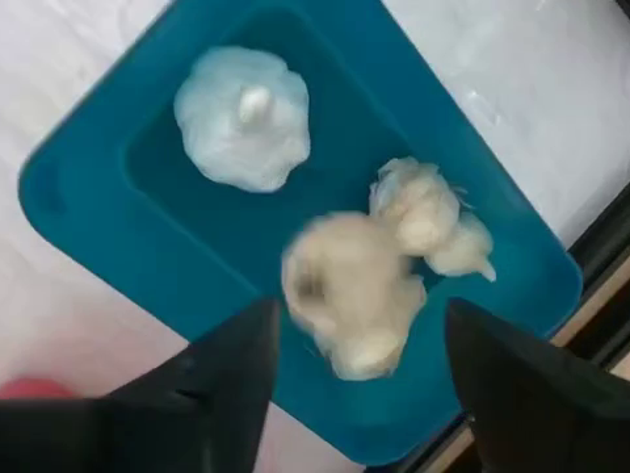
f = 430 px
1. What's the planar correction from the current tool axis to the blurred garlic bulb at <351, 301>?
0.001 m right, 0.034 m down
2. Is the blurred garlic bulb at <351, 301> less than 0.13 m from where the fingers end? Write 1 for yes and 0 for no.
1
